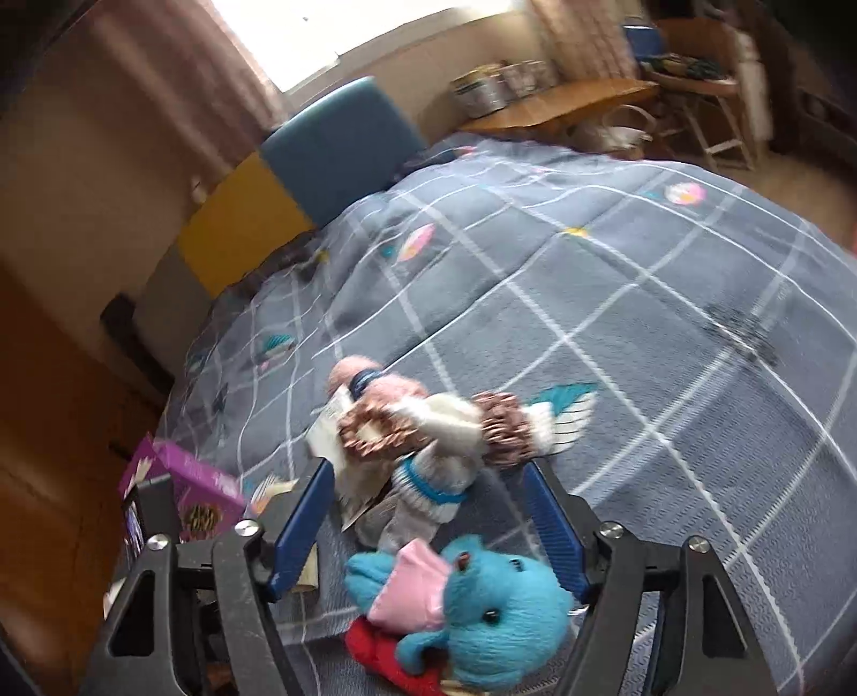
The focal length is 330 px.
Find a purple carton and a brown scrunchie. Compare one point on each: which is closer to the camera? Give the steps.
Purple carton: pixel (209, 504), depth ~ 30.3 cm
Brown scrunchie: pixel (507, 436), depth ~ 18.3 cm
Compare the depths: 18.3 < 30.3
Closer: brown scrunchie
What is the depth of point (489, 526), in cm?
20.0
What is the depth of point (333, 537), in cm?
25.5
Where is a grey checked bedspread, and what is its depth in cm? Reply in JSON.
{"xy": [522, 269], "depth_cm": 31.9}
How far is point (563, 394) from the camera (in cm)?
22.7
